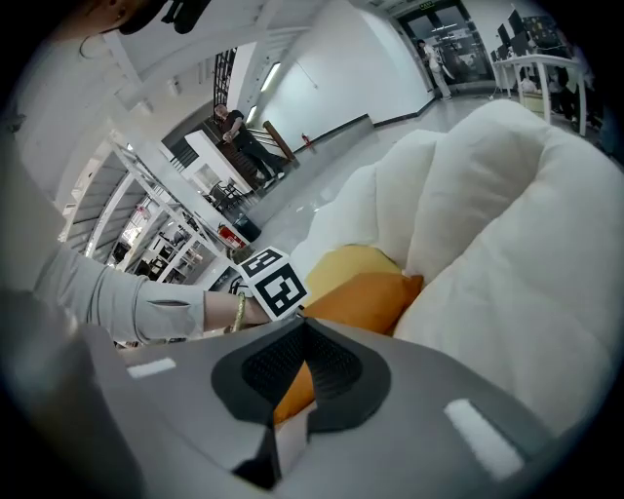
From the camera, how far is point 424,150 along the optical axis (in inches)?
8.77

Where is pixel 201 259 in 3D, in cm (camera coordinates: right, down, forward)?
(-167.8, 20.4, 196.5)

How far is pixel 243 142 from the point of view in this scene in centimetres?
183.1

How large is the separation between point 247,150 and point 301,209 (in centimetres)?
138.8

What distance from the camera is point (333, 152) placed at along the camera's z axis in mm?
2282

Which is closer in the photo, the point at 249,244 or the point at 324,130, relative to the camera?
the point at 249,244

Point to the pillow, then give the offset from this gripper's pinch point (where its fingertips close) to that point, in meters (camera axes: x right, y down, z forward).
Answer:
(363,295), offset (0.099, 0.033, 0.137)

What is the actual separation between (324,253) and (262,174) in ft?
7.852

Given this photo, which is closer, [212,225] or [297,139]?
[212,225]

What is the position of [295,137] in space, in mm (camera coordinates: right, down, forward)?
(-504, -3726, 4384)

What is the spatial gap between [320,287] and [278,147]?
14.473ft

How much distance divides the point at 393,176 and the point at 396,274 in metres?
0.249

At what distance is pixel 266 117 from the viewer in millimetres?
4228

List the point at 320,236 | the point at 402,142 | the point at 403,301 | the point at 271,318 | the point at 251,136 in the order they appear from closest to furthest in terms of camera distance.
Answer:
the point at 271,318, the point at 403,301, the point at 402,142, the point at 320,236, the point at 251,136

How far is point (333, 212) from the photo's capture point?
575 mm

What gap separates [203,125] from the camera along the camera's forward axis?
479.1cm

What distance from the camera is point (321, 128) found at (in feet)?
11.442

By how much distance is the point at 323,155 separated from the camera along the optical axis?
7.263 feet
